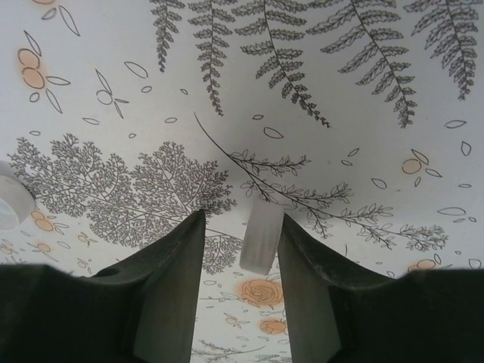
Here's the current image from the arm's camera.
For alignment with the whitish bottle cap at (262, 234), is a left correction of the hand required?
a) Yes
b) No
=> b
